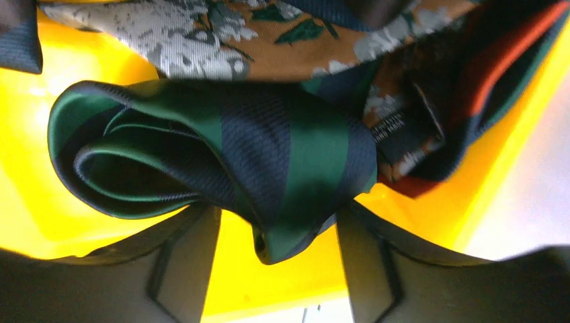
[request] In three-dimensional space, how far apart are pixel (411, 150) and pixel (173, 36), in mm?
[reply] 91 mm
[request] How far is pixel (538, 179) away from pixel (28, 159), in mm?
[reply] 365 mm
[request] Looking at this photo, would you say pixel (173, 36) is nearer to the camera than pixel (320, 258)?
[reply] yes
[request] In the actual world, pixel (560, 109) is how far from pixel (251, 171), in mm?
[reply] 246 mm
